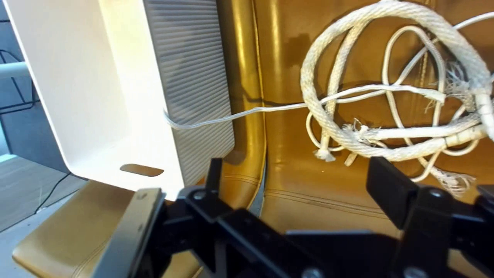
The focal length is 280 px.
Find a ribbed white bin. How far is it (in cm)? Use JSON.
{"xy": [126, 63], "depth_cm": 55.8}
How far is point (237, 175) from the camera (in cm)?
50.9
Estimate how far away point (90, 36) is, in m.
0.54
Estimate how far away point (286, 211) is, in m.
0.47
